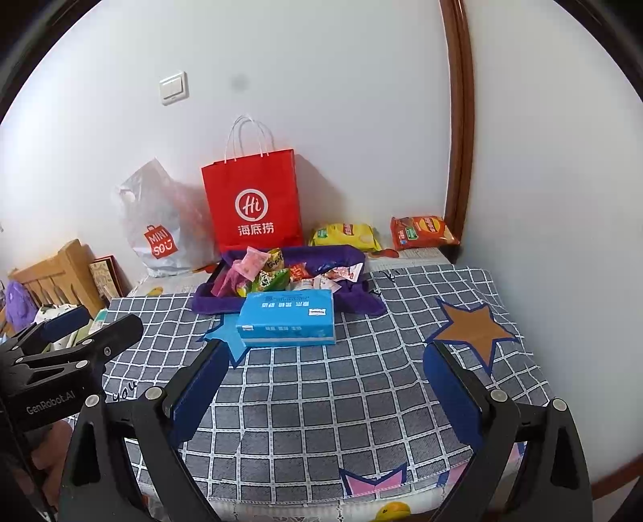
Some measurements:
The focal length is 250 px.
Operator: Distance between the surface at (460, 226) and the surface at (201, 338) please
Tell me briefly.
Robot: About 77 centimetres apart.
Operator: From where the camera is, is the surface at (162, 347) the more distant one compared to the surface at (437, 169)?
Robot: no
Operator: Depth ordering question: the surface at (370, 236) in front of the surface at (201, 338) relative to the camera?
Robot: no
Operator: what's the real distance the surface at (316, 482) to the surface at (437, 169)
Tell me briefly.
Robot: 79 centimetres
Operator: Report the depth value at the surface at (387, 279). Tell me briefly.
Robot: About 54 centimetres.
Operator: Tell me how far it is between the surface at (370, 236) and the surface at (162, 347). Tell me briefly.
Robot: They're about 57 centimetres apart.
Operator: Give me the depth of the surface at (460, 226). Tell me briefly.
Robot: Somewhere near 70 centimetres.
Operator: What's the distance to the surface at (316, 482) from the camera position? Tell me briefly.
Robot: Estimated at 21 centimetres.
